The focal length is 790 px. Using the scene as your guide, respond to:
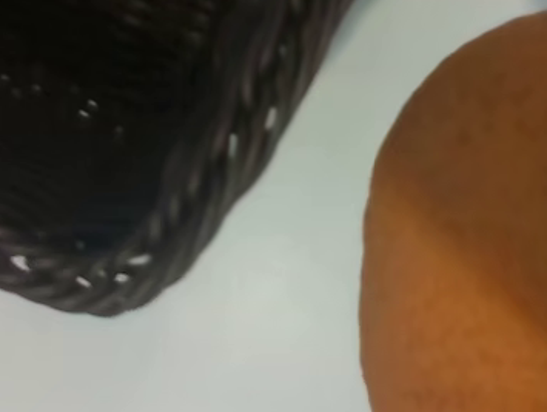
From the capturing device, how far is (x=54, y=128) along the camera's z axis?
211 mm

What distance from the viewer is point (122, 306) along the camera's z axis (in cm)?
17.9

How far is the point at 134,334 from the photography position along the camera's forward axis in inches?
10.38

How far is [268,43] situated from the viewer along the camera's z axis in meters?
0.159

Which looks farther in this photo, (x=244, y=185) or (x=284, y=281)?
(x=284, y=281)

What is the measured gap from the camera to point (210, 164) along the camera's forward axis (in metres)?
0.167

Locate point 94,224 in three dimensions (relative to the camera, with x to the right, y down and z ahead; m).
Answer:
(-0.040, 0.004, 0.181)

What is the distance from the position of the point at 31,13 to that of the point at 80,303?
0.096 meters

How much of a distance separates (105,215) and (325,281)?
92 mm

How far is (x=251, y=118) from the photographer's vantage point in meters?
0.164

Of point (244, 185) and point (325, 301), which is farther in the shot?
point (325, 301)

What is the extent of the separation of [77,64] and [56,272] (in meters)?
0.079

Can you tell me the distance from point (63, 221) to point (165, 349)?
0.096m

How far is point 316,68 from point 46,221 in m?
0.069

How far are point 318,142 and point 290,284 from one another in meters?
0.048

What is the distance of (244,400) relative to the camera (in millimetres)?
271

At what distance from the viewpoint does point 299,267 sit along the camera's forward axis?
0.254 m

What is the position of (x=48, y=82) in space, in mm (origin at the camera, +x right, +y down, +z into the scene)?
(-64, -35, 226)

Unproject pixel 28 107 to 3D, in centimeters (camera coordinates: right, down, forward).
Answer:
(-6.6, -2.7, 21.4)

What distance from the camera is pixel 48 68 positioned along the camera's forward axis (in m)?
0.228
